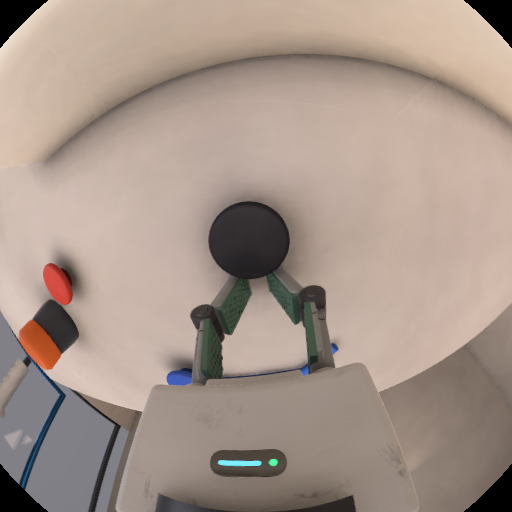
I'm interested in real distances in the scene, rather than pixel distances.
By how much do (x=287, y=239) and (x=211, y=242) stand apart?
0.167ft

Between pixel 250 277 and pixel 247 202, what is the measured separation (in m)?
0.053

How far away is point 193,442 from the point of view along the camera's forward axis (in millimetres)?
35

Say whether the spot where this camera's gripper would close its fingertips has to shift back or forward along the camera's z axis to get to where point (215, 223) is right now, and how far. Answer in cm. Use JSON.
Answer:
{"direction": "back", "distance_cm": 3.1}

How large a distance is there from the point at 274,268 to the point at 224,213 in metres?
0.051

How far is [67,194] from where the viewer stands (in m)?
0.134

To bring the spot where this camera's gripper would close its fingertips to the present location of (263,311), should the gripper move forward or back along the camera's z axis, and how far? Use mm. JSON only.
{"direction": "forward", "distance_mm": 31}

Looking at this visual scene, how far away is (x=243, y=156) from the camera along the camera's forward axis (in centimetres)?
13.3

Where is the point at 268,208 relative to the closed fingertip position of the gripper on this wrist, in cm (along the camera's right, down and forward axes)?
(0.6, -5.4, -3.3)

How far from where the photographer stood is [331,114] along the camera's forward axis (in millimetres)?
118

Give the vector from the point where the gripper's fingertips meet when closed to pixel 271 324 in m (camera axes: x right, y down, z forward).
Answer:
(0.014, 0.046, 0.038)

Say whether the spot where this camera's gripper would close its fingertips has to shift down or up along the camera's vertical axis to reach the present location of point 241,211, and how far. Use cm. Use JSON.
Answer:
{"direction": "up", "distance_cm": 5.1}

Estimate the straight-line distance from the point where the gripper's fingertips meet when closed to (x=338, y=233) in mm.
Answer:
80

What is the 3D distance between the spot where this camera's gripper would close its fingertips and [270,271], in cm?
2.3

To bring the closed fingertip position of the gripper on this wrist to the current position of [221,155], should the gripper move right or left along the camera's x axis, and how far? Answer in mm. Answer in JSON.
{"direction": "left", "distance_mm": 27}

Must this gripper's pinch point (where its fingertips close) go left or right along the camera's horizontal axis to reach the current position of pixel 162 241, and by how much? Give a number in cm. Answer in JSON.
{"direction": "left", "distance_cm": 8.2}

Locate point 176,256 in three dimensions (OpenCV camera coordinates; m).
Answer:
(-0.069, 0.000, 0.163)

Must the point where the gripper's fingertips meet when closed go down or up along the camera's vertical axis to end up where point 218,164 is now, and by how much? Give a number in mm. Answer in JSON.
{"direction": "up", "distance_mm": 91}

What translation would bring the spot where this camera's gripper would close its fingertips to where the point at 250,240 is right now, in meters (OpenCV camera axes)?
(-0.005, -0.034, -0.026)

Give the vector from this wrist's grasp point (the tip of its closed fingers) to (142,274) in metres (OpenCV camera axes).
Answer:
(-0.112, -0.006, 0.014)
